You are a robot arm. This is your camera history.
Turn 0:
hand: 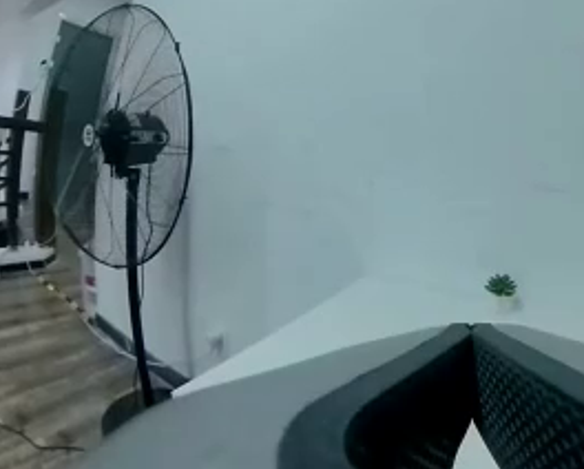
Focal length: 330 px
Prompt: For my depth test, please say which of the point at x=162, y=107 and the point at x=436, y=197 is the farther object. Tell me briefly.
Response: It's the point at x=162, y=107.

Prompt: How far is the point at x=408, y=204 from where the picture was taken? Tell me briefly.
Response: I'd estimate 82.8 cm.

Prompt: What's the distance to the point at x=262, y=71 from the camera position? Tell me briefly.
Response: Depth: 108.1 cm.

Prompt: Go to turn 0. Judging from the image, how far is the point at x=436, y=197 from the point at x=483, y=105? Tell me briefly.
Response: They're about 26.7 cm apart.

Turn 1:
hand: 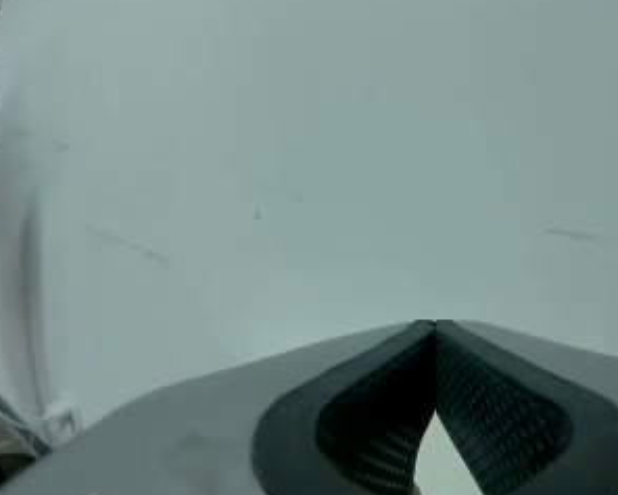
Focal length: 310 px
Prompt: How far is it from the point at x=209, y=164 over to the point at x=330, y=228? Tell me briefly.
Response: That's roughly 23.1 cm.

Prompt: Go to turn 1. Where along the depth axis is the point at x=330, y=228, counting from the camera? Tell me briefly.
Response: It's 46.1 cm away.

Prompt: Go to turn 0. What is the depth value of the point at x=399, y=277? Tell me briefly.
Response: I'd say 87.1 cm.

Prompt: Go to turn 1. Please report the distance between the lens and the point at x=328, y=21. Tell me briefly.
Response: Estimated at 42.1 cm.

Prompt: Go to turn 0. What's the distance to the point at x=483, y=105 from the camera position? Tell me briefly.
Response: It's about 67.1 cm away.

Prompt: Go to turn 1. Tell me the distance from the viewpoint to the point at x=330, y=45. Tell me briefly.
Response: It's about 42.5 cm away.

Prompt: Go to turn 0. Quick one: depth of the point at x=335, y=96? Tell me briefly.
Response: Roughly 92.2 cm.

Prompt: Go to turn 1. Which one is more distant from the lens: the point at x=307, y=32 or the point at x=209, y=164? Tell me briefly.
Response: The point at x=209, y=164 is farther.

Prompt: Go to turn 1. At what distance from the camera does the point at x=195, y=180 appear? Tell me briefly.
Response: Around 54.0 cm.

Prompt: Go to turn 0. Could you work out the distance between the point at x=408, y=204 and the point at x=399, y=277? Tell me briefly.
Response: The distance is about 19.8 cm.

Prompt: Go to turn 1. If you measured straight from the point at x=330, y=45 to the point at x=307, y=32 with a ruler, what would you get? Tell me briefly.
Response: Around 4.8 cm.

